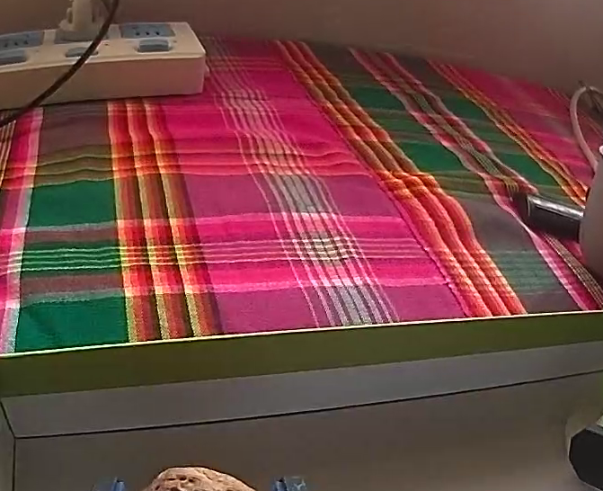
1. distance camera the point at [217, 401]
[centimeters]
14.1 centimeters
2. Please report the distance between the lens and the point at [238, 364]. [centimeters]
13.5 centimeters
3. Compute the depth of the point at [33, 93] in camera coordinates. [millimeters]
281 millimeters
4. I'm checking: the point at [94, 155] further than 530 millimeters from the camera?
nope
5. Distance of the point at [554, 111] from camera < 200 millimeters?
nope
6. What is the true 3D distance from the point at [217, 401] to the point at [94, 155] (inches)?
6.2 inches
